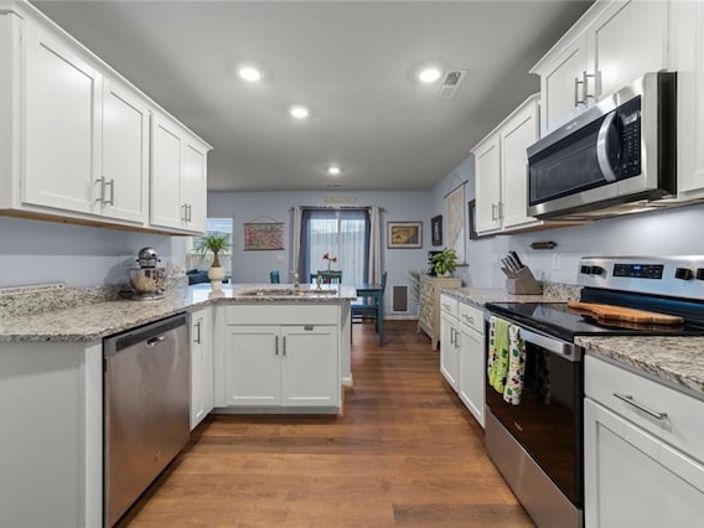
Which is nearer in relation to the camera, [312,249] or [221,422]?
[221,422]

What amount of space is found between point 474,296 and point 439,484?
47.7 inches

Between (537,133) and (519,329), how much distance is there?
4.10 feet

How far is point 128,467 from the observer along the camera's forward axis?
56.5 inches

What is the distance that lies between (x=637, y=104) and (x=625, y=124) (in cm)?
8

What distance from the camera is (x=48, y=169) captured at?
1419mm

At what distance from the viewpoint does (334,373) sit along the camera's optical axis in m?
2.44

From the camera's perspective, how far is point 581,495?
47.0 inches

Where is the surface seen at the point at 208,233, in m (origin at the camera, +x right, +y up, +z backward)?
(-2.79, 0.59, -6.55)

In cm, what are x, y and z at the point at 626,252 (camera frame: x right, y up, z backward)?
(144, 6, -184)

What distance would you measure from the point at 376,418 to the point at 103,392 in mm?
1784

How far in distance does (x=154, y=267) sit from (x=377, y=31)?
2006mm

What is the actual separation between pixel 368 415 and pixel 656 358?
6.47 ft

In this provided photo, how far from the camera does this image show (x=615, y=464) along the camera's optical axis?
1056mm

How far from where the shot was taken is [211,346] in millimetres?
2375

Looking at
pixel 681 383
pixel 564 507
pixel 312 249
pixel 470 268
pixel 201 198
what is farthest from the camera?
pixel 312 249

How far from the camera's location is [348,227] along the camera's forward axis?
6.66 metres

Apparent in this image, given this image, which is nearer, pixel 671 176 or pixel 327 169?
pixel 671 176

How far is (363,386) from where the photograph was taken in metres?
3.15

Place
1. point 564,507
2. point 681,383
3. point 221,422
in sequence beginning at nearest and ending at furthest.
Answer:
point 681,383, point 564,507, point 221,422

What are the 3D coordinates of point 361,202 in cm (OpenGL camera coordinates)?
(17, 119, -664)

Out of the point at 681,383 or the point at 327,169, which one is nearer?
the point at 681,383

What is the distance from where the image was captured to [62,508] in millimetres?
1237
